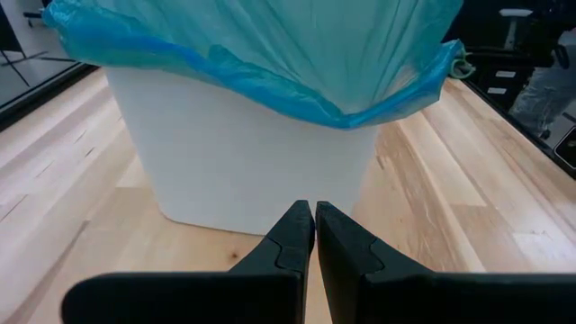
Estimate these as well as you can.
**Question:** Is the gap between the camera and the spot at pixel (331, 286) smaller than 2 inches?
A) Yes
B) No
**Answer:** B) No

**Question:** What's the z-distance of the spot at pixel (215, 124) from the camera?
A) 7.3 inches
B) 15.8 inches
**Answer:** A) 7.3 inches

**Question:** In this picture, how far from the camera is the spot at pixel (274, 262)?
A) 4.1 inches
B) 2.4 inches
**Answer:** B) 2.4 inches

**Question:** I'm wondering how far the spot at pixel (380, 234) is from the spot at pixel (368, 137).
A) 3.1 inches
B) 5.1 inches
**Answer:** B) 5.1 inches

**Question:** How far away from the viewer does the spot at pixel (504, 265) sit?
A) 10.0 inches
B) 16.9 inches
C) 6.0 inches
D) 3.5 inches
**Answer:** A) 10.0 inches

**Question:** In this picture, how far from the camera is the spot at pixel (103, 163)?
A) 8.4 inches
B) 12.9 inches
C) 3.5 inches
D) 5.4 inches
**Answer:** B) 12.9 inches

**Question:** Tell which is farther away: the spot at pixel (380, 234) or the spot at pixel (368, 137).
A) the spot at pixel (380, 234)
B) the spot at pixel (368, 137)
**Answer:** A) the spot at pixel (380, 234)

